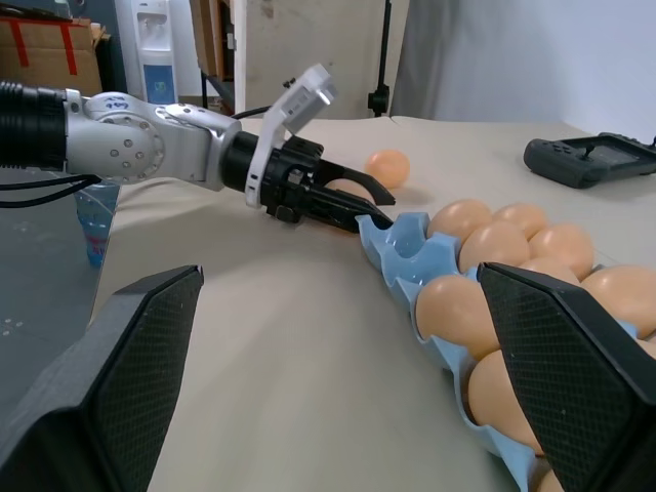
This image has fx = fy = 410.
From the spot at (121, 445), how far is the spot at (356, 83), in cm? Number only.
113
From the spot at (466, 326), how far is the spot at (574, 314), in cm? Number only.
14
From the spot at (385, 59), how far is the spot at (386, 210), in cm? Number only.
82
